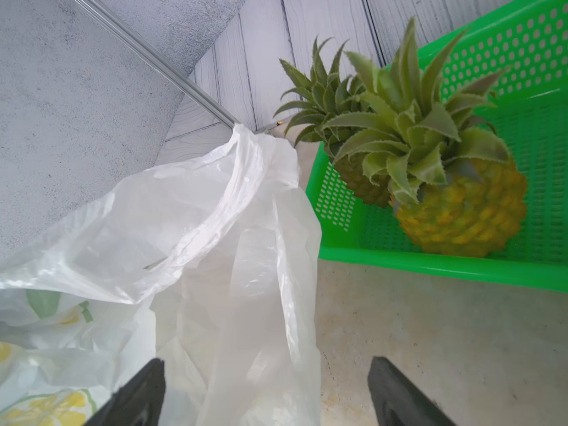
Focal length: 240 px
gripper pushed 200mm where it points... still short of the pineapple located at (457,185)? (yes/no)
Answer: No.
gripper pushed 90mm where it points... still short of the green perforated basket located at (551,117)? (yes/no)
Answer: Yes.
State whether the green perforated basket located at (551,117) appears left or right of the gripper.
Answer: Right, as far as I can tell.
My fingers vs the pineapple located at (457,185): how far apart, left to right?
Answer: My estimate is 140mm right.
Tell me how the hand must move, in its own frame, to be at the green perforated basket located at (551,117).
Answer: Move the gripper 291mm right, 72mm up and 209mm forward.
